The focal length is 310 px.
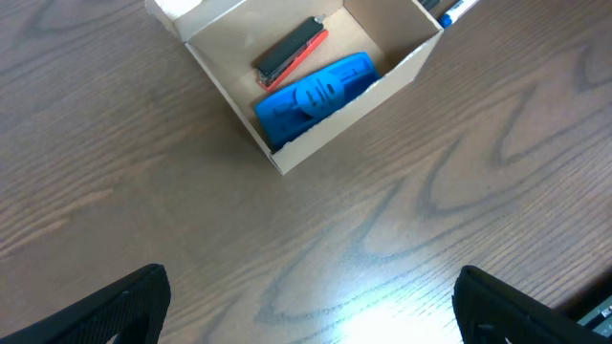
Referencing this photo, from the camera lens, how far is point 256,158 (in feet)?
1.19

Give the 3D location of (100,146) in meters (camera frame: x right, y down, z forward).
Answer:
(-0.252, -0.032, 0.374)

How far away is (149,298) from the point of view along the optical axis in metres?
0.09

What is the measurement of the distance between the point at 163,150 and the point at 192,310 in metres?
0.19

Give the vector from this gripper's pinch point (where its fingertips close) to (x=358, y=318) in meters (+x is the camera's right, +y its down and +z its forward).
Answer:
(0.053, 0.120, 0.231)

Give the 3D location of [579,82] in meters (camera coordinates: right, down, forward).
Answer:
(0.318, -0.106, 0.359)

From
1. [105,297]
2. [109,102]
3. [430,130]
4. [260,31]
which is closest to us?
[105,297]

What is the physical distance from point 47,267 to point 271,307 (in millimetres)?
262

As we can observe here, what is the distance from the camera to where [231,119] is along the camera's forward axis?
372 mm

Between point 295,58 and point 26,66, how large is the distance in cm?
35.3

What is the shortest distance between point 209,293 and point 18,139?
1.012 ft

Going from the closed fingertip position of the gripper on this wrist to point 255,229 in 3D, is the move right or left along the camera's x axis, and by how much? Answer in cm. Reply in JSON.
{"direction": "left", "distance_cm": 5.8}

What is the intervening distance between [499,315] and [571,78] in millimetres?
415

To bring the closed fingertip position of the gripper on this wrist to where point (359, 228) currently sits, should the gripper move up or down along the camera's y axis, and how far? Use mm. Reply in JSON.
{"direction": "down", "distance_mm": 28}

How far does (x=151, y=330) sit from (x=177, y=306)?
28.8cm

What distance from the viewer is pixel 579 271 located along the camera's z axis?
12.74 inches

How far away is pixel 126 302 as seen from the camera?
7.5 cm

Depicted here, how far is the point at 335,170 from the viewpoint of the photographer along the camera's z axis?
355 mm

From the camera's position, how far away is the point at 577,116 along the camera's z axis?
0.35m

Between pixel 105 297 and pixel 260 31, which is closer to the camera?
pixel 105 297

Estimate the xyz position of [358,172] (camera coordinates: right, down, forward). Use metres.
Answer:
(0.057, 0.000, 0.353)

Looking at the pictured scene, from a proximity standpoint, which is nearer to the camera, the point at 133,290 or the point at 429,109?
the point at 133,290

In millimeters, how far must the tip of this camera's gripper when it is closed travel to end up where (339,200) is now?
256

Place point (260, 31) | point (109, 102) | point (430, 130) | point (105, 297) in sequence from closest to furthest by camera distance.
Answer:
point (105, 297) → point (260, 31) → point (430, 130) → point (109, 102)

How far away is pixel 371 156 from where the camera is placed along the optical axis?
1.167ft

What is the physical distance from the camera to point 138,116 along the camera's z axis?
379 millimetres

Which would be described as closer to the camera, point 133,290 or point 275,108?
point 133,290
